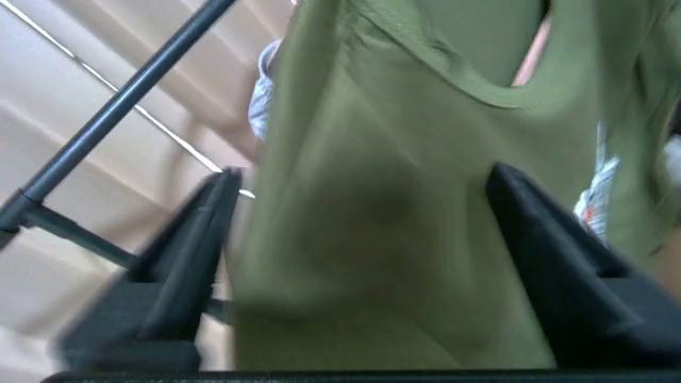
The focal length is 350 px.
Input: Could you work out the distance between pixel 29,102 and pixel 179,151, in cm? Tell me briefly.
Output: Around 22.1 centimetres.
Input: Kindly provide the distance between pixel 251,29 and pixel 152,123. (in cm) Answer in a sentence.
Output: That's roughly 25.0 centimetres.
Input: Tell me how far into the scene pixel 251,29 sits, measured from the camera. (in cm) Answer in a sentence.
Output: The depth is 64.9 centimetres.
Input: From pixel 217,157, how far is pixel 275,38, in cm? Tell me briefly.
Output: Approximately 25.9 centimetres.
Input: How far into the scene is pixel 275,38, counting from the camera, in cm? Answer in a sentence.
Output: Its depth is about 68.0 centimetres.
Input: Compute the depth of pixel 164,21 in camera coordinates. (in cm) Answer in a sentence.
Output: It's roughly 59.3 centimetres from the lens.
